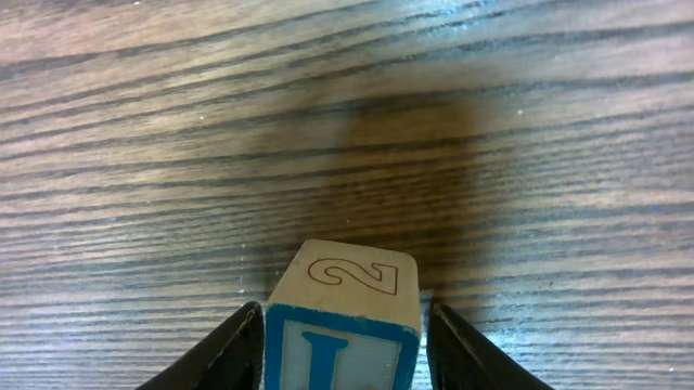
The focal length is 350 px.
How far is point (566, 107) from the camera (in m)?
0.077
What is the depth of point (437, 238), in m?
0.090
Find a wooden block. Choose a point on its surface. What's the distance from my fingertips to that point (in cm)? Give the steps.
Where the fingertips would meet: pixel (343, 322), depth ~ 9.5 cm
Wooden block: pixel (345, 284), depth ~ 7.7 cm
Forward = object depth - fingertip depth = 7.7 - 9.5 = -1.8 cm
Right of the fingertips ~ 0.1 cm
Down from the fingertips ~ -1.5 cm
Total distance = sqrt(forward**2 + right**2 + down**2) = sqrt((-1.8)**2 + 0.1**2 + (-1.5)**2) = 2.3 cm
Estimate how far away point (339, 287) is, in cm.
7.6
